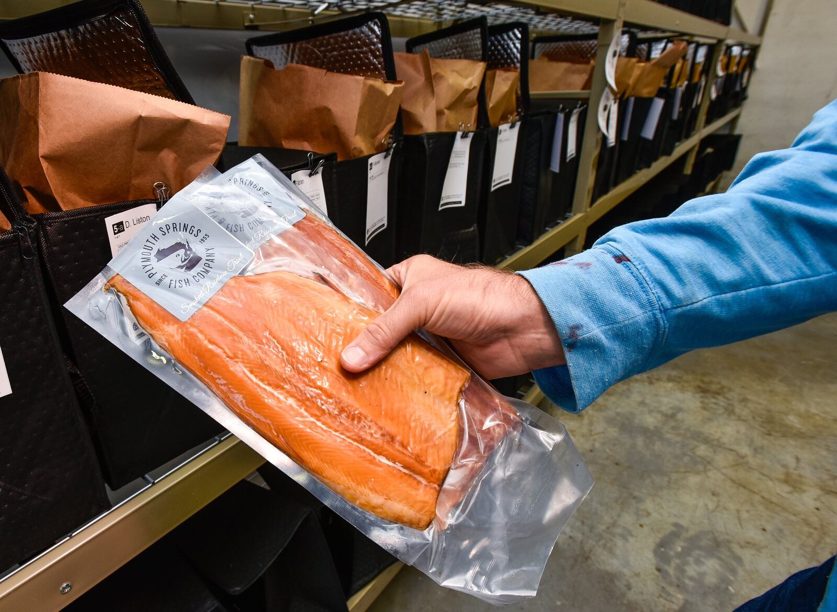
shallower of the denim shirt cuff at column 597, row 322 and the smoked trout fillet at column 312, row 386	the smoked trout fillet
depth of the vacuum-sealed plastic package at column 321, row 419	39 cm
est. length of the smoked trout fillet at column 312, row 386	26 cm
